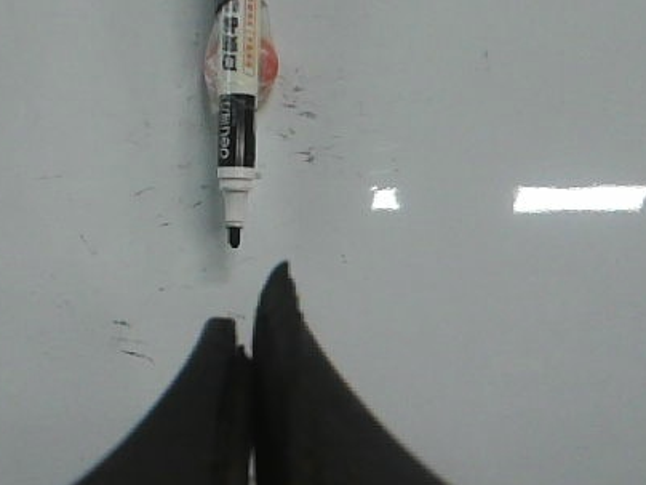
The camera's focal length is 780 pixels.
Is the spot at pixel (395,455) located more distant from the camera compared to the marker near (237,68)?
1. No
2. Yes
1
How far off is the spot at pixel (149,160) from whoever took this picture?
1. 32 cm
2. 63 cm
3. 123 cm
1
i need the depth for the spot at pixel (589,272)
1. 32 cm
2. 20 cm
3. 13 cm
1
